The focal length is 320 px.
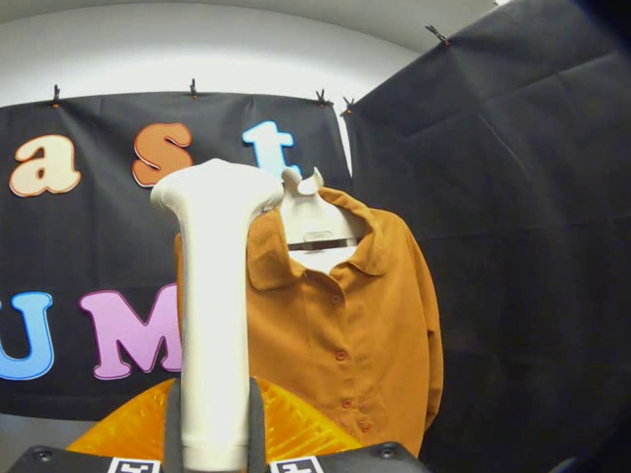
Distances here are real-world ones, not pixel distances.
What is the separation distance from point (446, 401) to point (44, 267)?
1.287 meters

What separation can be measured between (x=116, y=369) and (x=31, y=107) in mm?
1036

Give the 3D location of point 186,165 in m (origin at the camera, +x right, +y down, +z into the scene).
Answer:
(-0.405, -0.269, 0.952)

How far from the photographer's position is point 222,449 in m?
0.090

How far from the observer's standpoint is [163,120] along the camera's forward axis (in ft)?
3.077

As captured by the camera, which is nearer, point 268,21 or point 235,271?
point 235,271

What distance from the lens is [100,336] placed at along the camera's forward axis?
0.696 metres

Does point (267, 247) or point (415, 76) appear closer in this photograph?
point (267, 247)

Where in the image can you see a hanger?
(314, 222)

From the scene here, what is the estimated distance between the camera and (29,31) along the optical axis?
0.693 m

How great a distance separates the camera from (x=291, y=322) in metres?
0.413

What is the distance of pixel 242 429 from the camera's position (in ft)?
0.323

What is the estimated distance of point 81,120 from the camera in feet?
2.549

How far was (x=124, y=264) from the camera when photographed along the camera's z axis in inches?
30.75

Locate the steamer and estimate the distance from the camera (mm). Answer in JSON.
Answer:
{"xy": [212, 310], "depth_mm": 125}

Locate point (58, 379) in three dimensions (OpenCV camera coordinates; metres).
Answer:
(-0.680, 0.477, 0.593)

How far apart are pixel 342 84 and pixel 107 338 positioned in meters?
1.631

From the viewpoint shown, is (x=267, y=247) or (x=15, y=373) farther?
(x=15, y=373)

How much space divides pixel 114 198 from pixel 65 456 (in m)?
0.941

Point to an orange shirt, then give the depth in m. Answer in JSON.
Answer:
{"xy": [358, 328], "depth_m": 0.449}
